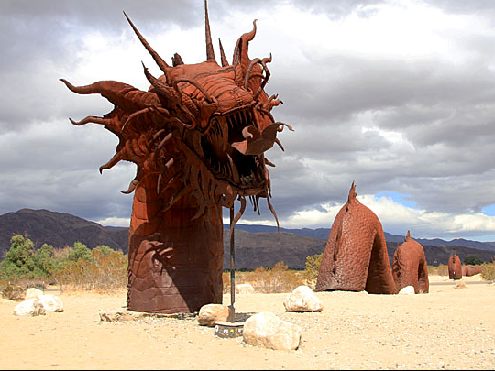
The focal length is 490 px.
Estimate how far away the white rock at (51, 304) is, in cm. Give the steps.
Edge pixels: (40, 302), (62, 302)
Actual span ≈ 34.3 cm
Span in pixels = 62 - 40 = 22 px
Depth = focal length * actual span / span in pixels = 490 * 34.3 / 22 = 764.0 cm
